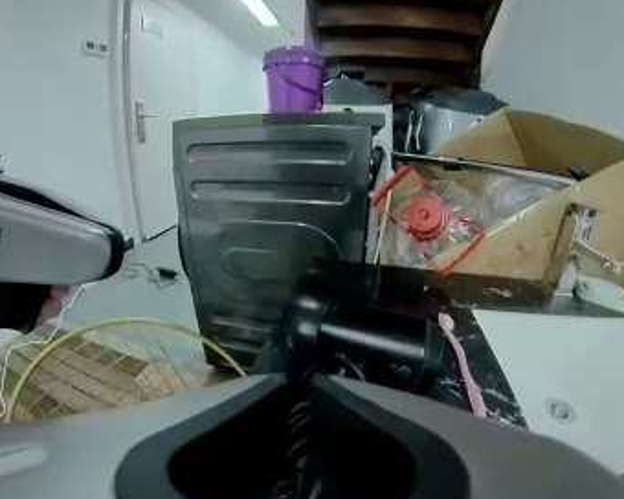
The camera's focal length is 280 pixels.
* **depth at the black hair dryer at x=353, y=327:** 24.9 cm.
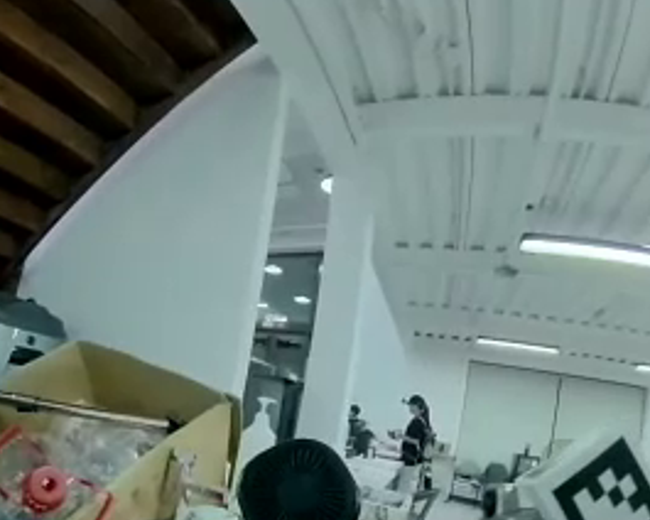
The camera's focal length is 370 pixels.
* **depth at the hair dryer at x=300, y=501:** 18.0 cm.
